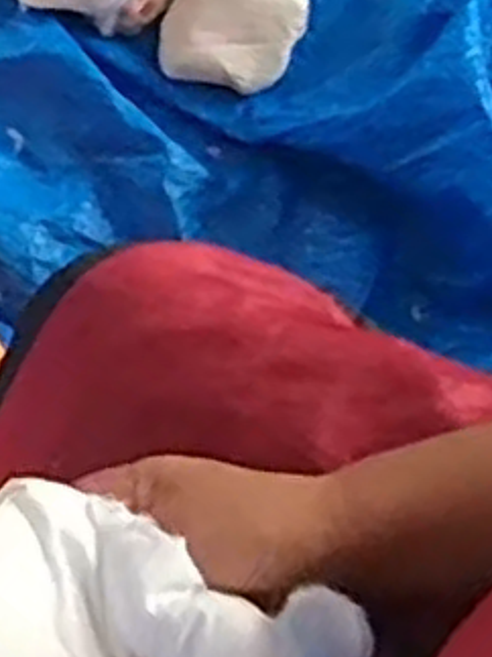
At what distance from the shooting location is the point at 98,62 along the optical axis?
3.610ft

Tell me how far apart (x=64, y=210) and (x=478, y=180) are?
0.350 meters

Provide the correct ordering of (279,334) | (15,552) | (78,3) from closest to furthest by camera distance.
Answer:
1. (15,552)
2. (279,334)
3. (78,3)

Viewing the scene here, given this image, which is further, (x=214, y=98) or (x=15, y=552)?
(x=214, y=98)

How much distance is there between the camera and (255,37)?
1.078 meters

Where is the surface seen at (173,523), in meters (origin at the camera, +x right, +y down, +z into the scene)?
(-0.030, 0.079, 0.520)

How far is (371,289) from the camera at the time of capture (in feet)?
3.512

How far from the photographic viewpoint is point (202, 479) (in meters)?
0.540

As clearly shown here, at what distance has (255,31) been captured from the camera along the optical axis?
1077mm

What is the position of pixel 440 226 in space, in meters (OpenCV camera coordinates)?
(0.161, -0.085, 1.037)

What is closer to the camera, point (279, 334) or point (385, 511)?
point (385, 511)

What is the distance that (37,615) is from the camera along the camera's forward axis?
0.485m

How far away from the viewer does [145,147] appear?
1076mm

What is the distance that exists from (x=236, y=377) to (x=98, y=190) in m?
0.456

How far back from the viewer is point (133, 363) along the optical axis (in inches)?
26.17

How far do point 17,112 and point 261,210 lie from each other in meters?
0.233

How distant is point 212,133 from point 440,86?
208 millimetres

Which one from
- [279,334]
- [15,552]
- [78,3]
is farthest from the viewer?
[78,3]

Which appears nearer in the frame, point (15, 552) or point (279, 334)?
point (15, 552)

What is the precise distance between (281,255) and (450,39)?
232 mm

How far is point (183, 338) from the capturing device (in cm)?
67.3

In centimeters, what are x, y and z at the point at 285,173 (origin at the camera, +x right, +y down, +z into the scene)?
(3.5, -13.7, 109.0)

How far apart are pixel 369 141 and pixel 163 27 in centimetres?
21.1
